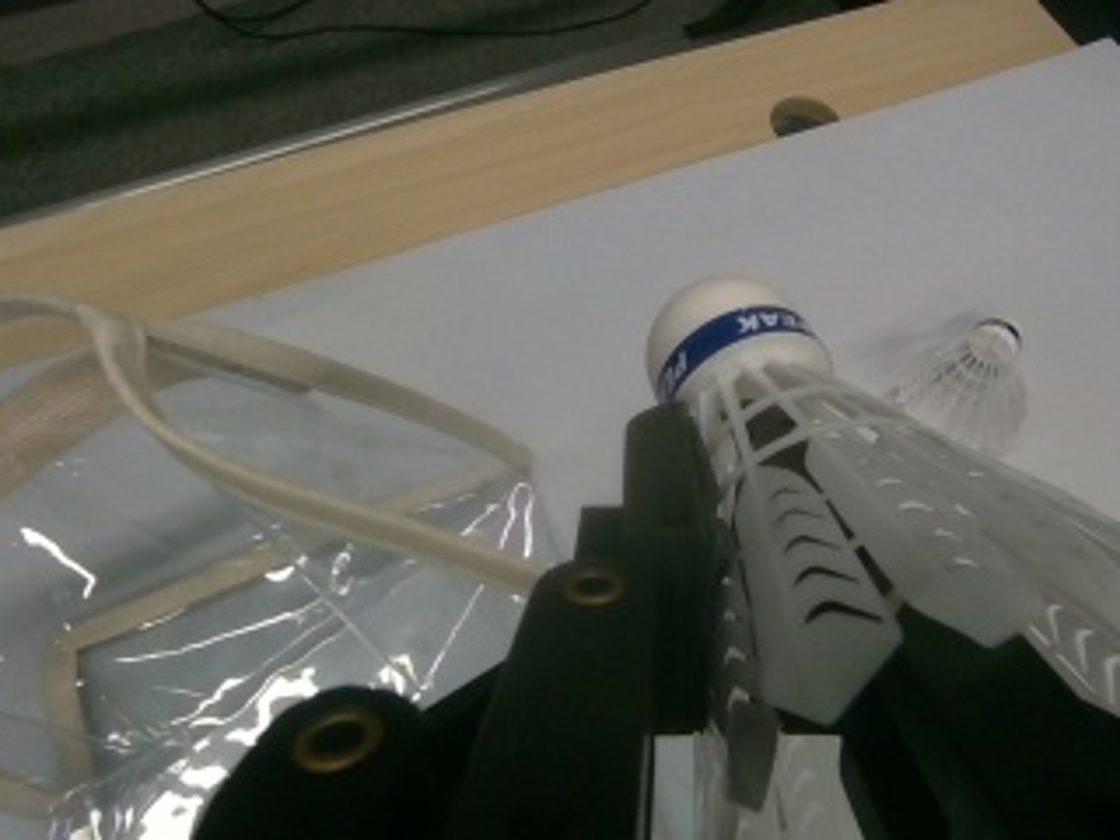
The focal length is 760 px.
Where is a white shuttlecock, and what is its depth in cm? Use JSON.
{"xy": [957, 390], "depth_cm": 40.9}
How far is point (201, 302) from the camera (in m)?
0.394
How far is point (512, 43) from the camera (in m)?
1.360
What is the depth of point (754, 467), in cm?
9.2
